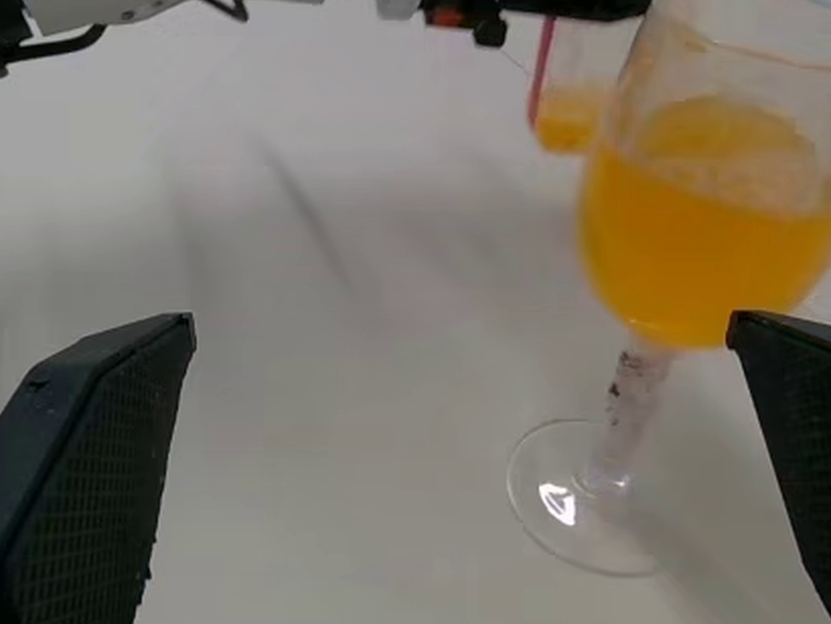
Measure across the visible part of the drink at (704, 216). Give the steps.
Real size ~ 5.9 cm
Opposite edges: (591, 272), (819, 161)
Apparent size = sqrt((819 - 591)**2 + (272 - 161)**2) = 254 px
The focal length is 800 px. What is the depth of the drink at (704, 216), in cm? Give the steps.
Distance from the camera = focal length * real size / apparent size = 800 * 5.9 / 254 = 18.6 cm
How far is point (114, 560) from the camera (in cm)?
7.5
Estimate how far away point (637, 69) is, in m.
0.188
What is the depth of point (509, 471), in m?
0.283
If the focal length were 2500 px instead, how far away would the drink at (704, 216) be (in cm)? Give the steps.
Distance from the camera = focal length * real size / apparent size = 2500 * 5.9 / 254 = 58.1 cm
